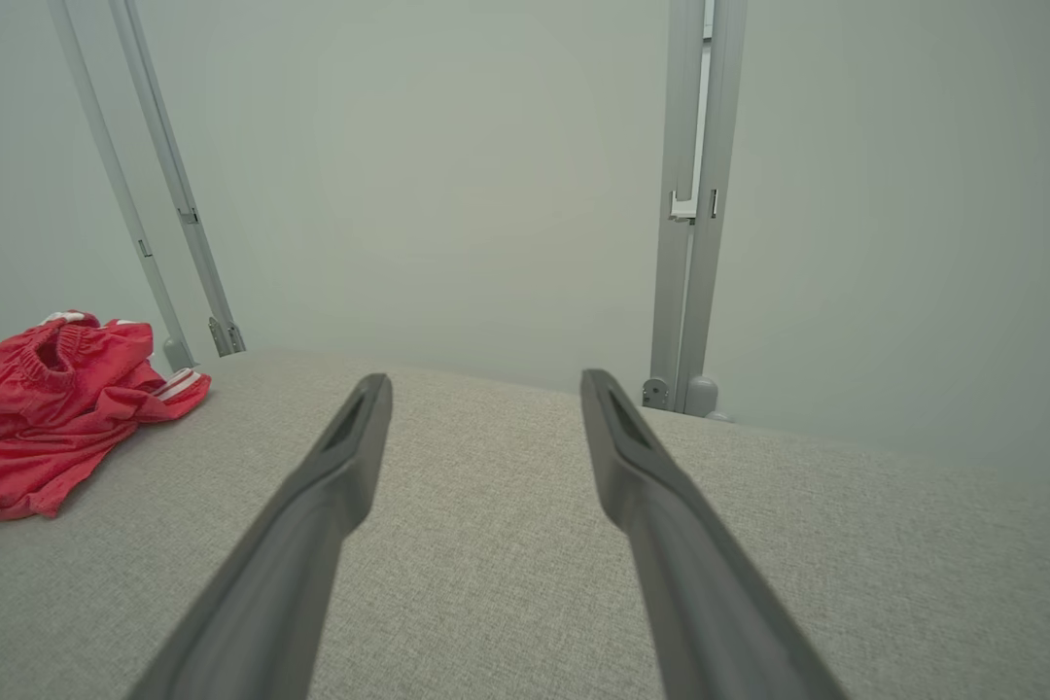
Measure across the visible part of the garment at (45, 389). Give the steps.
Actual size ≈ 12.3 cm
Edges: (7, 339), (100, 459)
Size in the image = √((100 - 7)² + (459 - 339)²) = 152 px
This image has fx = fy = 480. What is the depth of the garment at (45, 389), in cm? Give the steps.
Distance = focal length · actual size / size in the image = 480 · 12.3 / 152 = 38.8 cm
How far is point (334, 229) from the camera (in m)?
0.876
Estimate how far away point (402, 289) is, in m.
0.858
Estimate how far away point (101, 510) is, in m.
0.352
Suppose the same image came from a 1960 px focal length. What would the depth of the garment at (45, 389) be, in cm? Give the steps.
Distance = focal length · actual size / size in the image = 1960 · 12.3 / 152 = 158.6 cm
